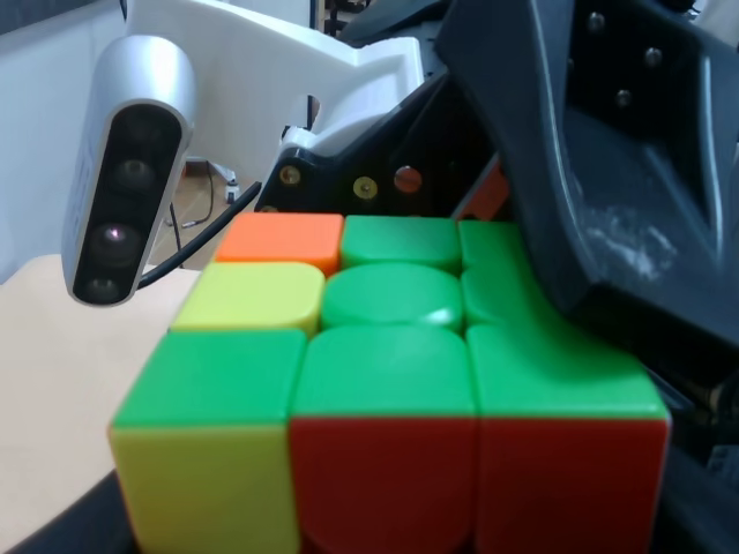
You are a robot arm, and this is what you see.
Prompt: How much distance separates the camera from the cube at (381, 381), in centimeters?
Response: 7.1 cm

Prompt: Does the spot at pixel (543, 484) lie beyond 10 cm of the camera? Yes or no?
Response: no

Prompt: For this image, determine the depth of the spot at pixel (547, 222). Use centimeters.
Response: 8.3 cm

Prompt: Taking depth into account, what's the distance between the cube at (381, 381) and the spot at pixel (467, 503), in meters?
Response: 0.015 m

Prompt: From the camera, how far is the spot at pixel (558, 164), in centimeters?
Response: 8.6 cm

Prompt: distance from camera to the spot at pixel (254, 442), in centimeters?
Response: 6.8 cm

